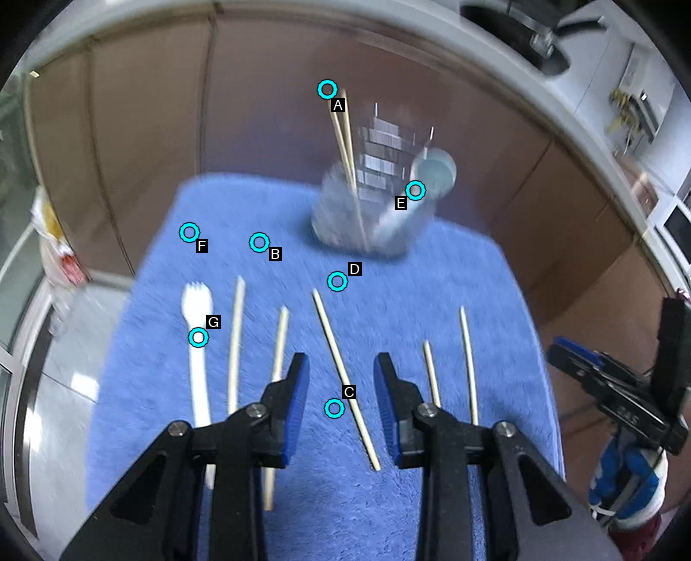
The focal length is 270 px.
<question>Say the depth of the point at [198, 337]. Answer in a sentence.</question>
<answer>The distance from the camera to the point at [198, 337] comes out to 21.8 cm.</answer>
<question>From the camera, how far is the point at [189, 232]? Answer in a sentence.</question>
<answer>The depth of the point at [189, 232] is 29.0 cm.</answer>
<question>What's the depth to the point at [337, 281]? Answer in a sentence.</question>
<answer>The point at [337, 281] is at a depth of 31.0 cm.</answer>
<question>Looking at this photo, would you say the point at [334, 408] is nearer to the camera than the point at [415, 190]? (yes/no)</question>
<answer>Yes</answer>
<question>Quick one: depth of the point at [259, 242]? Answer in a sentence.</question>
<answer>The estimated depth of the point at [259, 242] from the camera is 31.2 cm.</answer>
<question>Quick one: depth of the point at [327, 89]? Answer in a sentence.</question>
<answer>The distance from the camera to the point at [327, 89] comes out to 28.3 cm.</answer>
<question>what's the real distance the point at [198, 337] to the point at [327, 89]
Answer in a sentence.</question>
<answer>The estimated distance from the point at [327, 89] to the point at [198, 337] is 34.1 cm.</answer>
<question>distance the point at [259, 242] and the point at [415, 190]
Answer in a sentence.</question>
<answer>The distance of the point at [259, 242] from the point at [415, 190] is about 19.8 cm.</answer>
